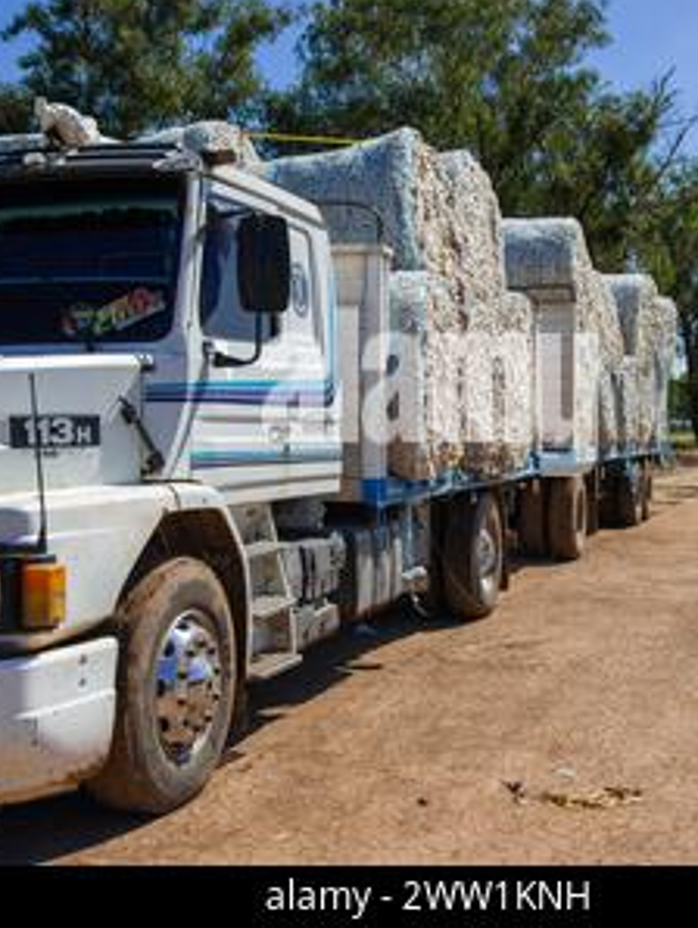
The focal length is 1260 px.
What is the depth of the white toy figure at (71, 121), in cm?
576.0
